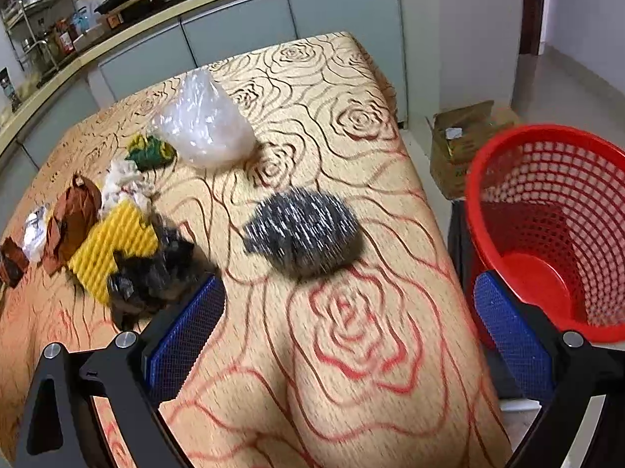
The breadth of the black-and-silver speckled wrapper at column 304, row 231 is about 66 millimeters.
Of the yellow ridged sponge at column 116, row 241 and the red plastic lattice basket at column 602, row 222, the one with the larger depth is the red plastic lattice basket.
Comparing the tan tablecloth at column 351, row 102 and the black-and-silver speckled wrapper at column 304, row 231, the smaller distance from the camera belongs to the black-and-silver speckled wrapper.
